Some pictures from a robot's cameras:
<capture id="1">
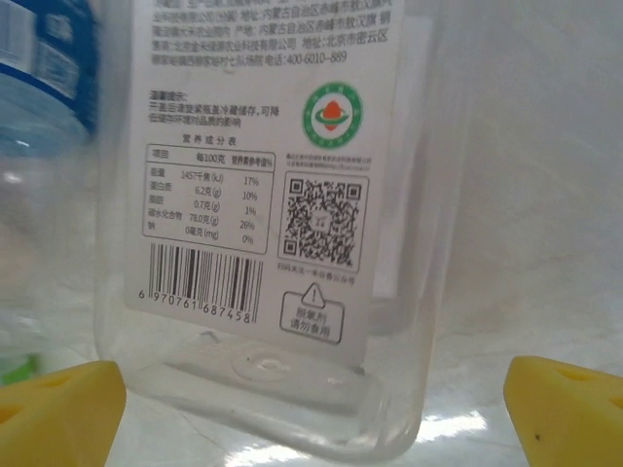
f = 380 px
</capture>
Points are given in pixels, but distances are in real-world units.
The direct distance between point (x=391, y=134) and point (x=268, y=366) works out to 4 inches.
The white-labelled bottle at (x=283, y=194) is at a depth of 5 inches.
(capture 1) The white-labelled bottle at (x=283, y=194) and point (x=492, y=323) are 3 inches apart.
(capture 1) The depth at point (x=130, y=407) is 6 inches.
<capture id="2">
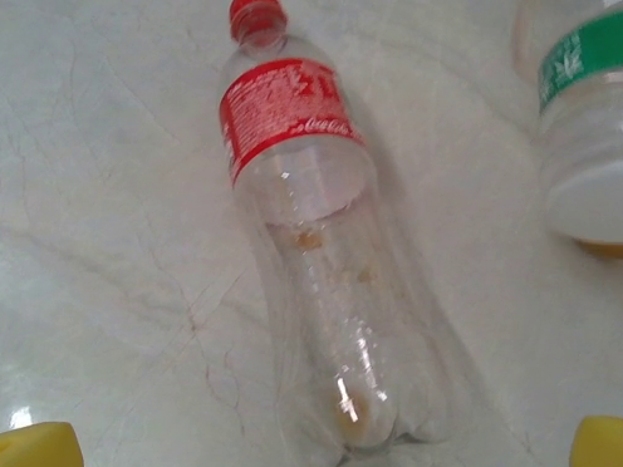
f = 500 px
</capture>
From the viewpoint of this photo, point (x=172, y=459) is 7 inches away.
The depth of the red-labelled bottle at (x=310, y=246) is 8 inches.
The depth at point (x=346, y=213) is 8 inches.
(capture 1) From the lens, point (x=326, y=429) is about 6 inches away.
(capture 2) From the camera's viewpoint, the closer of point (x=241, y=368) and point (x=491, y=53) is point (x=241, y=368).
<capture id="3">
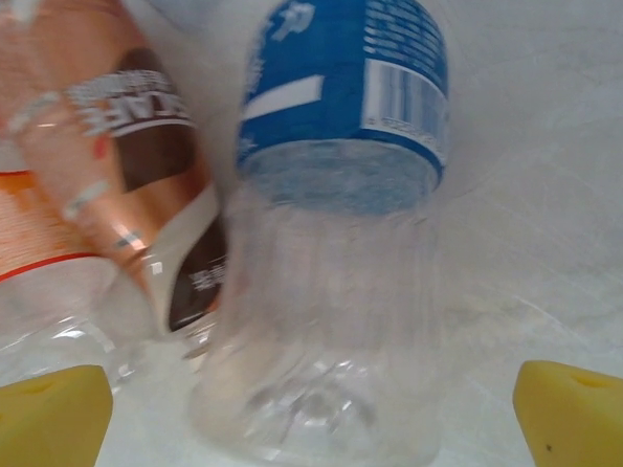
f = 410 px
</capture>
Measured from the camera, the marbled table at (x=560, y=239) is 6 inches away.
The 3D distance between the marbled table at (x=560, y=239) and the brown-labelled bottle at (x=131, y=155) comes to 6 inches.
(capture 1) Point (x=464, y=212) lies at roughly 5 inches from the camera.
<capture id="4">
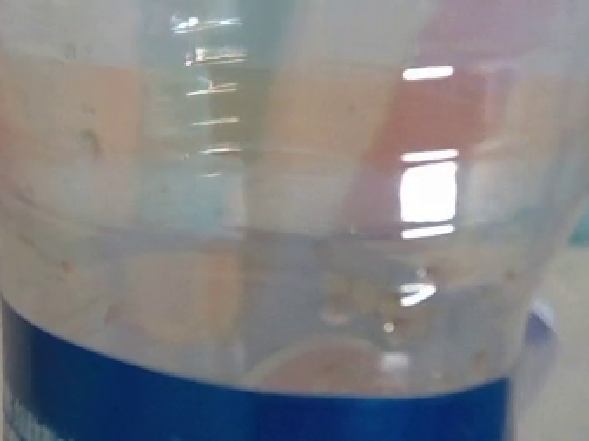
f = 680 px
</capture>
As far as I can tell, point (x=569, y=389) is 21 inches from the camera.
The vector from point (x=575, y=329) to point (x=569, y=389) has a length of 2 inches.
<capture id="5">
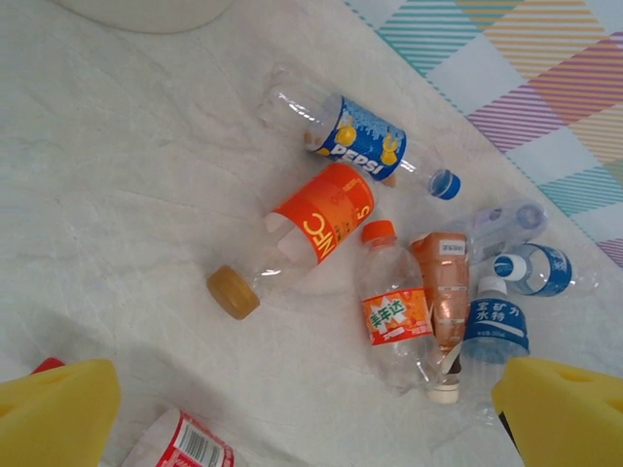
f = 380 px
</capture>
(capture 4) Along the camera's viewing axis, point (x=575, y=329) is 23 inches out.
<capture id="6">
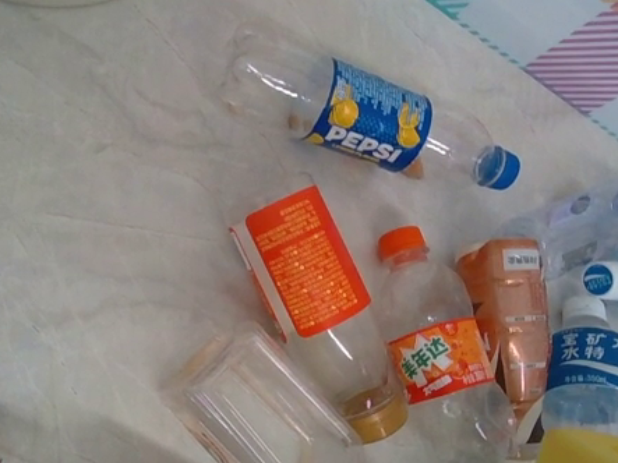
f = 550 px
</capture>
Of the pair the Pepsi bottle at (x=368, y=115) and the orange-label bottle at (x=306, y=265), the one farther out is the Pepsi bottle.
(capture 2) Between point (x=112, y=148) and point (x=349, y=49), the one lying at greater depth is point (x=349, y=49).
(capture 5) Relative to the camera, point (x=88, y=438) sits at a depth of 3 inches.
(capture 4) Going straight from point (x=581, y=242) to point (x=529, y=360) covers 6 inches.
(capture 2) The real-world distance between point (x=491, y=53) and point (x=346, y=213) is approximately 7 inches.
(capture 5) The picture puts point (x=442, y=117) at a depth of 19 inches.
